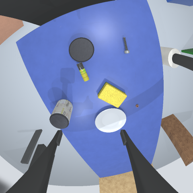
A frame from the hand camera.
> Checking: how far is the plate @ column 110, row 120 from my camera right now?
49.3 cm
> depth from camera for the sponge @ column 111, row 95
40.3 cm
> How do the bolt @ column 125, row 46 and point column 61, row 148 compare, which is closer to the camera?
The bolt @ column 125, row 46
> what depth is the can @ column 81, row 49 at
31.4 cm
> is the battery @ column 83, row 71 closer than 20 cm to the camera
No
